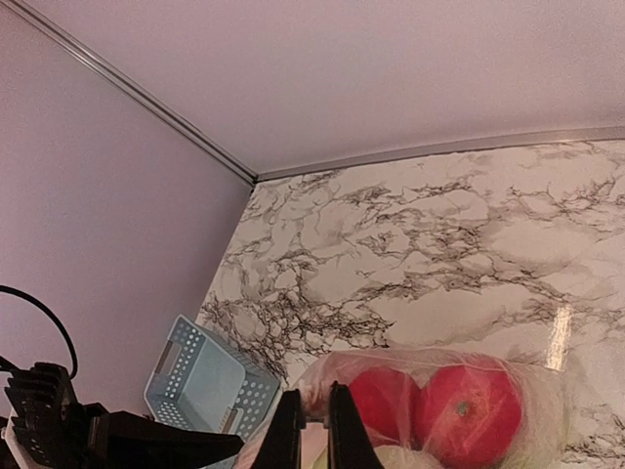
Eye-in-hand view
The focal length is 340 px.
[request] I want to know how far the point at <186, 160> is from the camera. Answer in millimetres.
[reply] Somewhere near 837 millimetres.
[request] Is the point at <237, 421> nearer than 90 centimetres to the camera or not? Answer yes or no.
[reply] yes
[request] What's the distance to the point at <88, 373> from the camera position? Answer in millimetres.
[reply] Its depth is about 641 millimetres.
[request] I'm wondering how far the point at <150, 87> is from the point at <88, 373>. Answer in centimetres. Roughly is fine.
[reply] Around 71 centimetres.
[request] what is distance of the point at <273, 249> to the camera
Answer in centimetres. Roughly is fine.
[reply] Approximately 69 centimetres.
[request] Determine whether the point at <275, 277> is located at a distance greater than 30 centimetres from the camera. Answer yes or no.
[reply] yes
